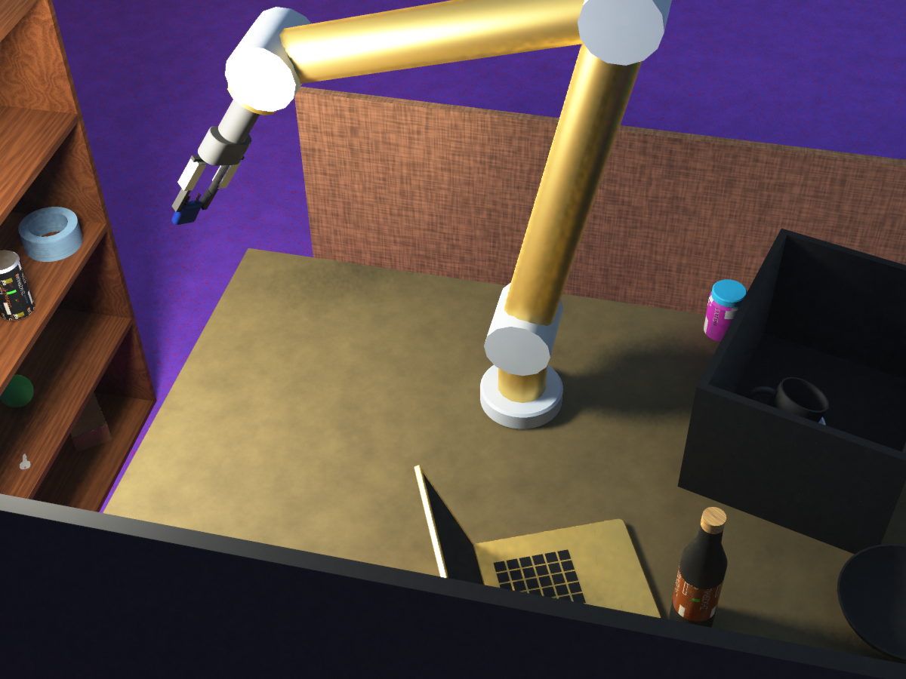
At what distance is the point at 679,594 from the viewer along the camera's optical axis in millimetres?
1624

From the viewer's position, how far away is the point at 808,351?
6.757 ft

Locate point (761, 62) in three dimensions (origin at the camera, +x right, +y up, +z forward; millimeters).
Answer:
(989, 890, 3888)

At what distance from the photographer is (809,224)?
236.8cm

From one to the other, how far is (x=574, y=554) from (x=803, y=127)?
7.445 ft

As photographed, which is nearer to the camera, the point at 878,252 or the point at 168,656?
the point at 168,656

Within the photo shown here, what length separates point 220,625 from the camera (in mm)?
1327

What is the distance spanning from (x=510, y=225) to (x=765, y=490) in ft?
3.150

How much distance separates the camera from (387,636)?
49.76 inches

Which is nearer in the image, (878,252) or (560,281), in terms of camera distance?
(560,281)

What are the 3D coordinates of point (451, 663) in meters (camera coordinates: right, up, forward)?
(-0.001, -0.340, 1.272)

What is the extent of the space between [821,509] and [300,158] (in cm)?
218.2

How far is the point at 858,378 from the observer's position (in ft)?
6.602

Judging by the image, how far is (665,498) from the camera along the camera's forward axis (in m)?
1.839

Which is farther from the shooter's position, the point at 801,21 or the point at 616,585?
the point at 801,21

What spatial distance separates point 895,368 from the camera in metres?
2.005

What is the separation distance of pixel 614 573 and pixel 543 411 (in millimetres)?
308
